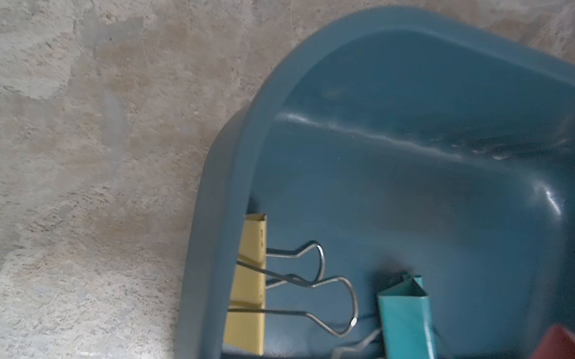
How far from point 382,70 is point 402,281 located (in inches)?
4.15

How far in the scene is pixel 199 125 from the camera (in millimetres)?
135

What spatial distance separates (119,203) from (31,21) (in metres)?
0.07

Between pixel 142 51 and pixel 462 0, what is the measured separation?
0.506 ft

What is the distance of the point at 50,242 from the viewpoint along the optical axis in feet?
0.36

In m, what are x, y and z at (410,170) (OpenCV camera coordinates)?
(0.055, -0.003, 0.187)

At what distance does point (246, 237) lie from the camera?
14.1 cm

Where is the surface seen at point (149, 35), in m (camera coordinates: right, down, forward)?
(-0.051, -0.051, 0.123)

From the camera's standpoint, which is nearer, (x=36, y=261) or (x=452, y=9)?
(x=36, y=261)

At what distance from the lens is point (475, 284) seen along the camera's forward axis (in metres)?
0.21

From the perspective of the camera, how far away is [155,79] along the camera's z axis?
12.6 cm

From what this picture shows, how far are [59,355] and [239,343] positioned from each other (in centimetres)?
7.1

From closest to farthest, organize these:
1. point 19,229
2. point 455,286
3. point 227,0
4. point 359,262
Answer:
1. point 19,229
2. point 227,0
3. point 359,262
4. point 455,286

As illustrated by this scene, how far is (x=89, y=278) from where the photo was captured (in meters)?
0.12

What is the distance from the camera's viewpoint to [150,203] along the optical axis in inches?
5.00

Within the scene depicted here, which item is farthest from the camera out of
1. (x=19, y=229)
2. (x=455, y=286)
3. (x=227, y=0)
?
(x=455, y=286)

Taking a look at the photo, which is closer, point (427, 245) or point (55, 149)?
point (55, 149)

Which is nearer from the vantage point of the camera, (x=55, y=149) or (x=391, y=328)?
(x=55, y=149)

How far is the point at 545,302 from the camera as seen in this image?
0.24 m

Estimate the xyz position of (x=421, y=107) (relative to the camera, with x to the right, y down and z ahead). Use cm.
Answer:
(5.0, -2.6, 15.7)

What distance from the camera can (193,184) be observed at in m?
0.14

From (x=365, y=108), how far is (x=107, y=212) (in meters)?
0.11

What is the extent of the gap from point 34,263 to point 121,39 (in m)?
0.08
